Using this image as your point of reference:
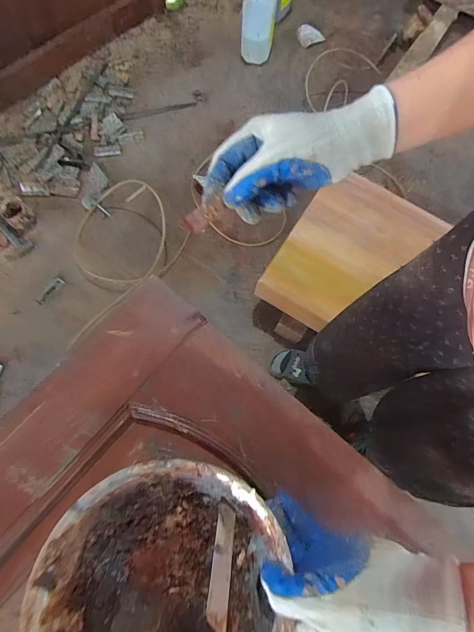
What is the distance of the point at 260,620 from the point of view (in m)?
0.29

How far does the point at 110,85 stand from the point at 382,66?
128.1cm

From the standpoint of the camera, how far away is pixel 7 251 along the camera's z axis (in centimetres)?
120.4

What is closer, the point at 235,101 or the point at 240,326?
the point at 240,326

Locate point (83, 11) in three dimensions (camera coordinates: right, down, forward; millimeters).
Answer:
(-655, -1300, 1415)

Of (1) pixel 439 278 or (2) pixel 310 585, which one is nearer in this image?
(2) pixel 310 585

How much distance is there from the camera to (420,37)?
5.047 ft

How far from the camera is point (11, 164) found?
133.2 cm

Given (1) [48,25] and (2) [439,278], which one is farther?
(1) [48,25]

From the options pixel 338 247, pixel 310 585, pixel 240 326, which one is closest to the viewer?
pixel 310 585

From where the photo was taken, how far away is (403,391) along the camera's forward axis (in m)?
0.64

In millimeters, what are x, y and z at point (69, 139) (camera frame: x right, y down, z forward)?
(-689, -725, 1357)

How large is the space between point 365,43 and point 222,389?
187.9cm

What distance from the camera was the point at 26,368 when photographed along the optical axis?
1071 mm

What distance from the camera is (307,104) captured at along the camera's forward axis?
1422 mm

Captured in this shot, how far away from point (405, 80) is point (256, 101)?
1364mm

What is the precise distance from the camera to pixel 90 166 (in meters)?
1.34

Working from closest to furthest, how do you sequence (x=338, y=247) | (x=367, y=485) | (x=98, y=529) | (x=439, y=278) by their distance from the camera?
(x=98, y=529) < (x=367, y=485) < (x=439, y=278) < (x=338, y=247)

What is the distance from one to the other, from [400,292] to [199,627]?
1.496ft

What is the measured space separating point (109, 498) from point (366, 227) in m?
1.00

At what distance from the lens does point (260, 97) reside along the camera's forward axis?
1.43 m

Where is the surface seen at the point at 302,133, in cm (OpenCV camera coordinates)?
(5.5, -15.4, 27.9)

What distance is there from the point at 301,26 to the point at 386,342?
1.85 m
